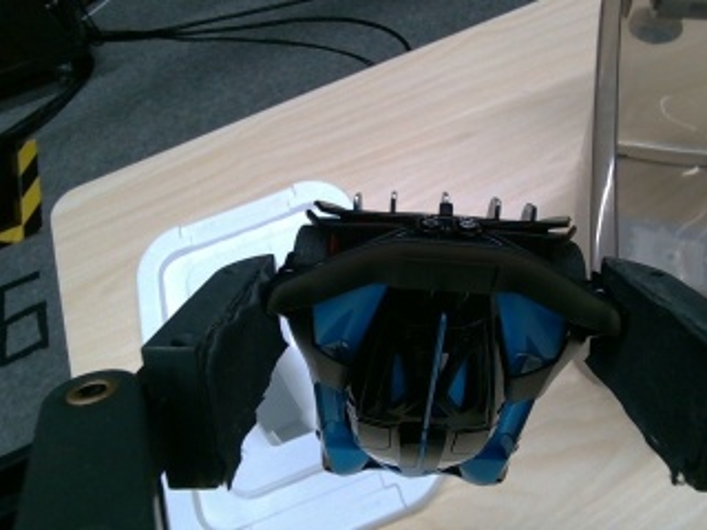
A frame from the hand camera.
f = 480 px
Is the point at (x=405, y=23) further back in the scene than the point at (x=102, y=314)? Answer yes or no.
yes
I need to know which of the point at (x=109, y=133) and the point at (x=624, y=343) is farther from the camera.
point at (x=109, y=133)
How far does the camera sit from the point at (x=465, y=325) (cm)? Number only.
9
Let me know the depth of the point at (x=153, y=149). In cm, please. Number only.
133
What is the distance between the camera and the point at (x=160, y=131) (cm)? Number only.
136
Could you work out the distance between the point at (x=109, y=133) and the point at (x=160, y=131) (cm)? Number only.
15
